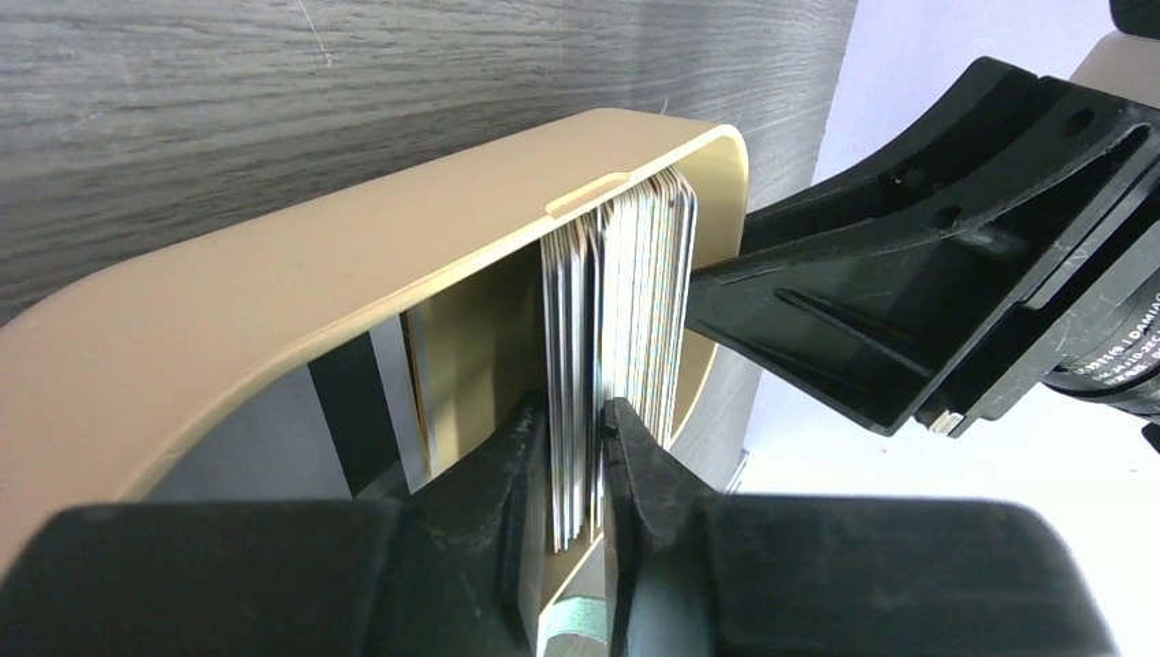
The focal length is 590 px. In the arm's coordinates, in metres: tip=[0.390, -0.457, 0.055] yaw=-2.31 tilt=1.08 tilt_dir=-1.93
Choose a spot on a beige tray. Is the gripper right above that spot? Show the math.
Beige tray: pixel (138, 355)
Where the gripper would land: (483, 372)
Gap right in the picture ≈ -0.081 m
Gap up in the picture ≈ 0.059 m
Picture right, in the arm's axes = (cos(yaw), sin(yaw)) = (cos(-2.31), sin(-2.31)) = (-0.674, -0.739)
Picture up, in the arm's axes = (-sin(yaw), cos(yaw)) = (0.739, -0.674)
Move = gap right × picture right + gap up × picture up = -0.081 × (-0.674, -0.739) + 0.059 × (0.739, -0.674) = (0.098, 0.020) m
Goal = tip + move = (0.390, -0.457) + (0.098, 0.020) = (0.488, -0.437) m
Distance to move = √(0.098² + 0.020²) = 0.100 m
Lined up (within 0.02 m)? 0.100 ≥ 0.02, so no
